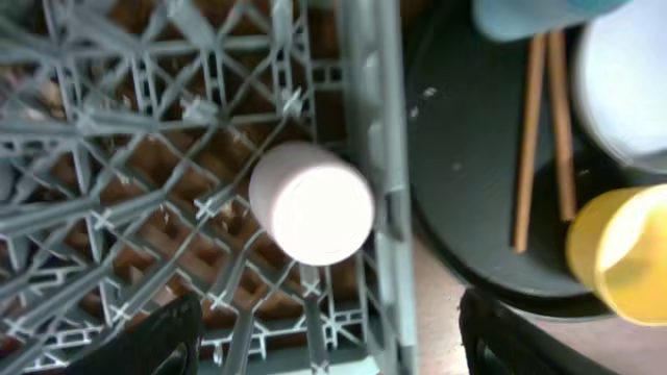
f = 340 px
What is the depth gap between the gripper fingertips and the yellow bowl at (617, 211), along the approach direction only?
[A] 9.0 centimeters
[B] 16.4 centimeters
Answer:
[B] 16.4 centimeters
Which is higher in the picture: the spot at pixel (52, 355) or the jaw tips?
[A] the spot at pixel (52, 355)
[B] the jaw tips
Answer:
[B] the jaw tips
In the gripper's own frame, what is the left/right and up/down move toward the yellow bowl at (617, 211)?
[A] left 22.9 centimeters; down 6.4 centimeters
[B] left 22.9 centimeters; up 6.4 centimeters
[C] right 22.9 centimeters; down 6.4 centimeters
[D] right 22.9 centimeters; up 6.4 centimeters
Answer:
[C] right 22.9 centimeters; down 6.4 centimeters
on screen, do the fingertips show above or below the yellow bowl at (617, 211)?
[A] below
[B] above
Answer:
[A] below
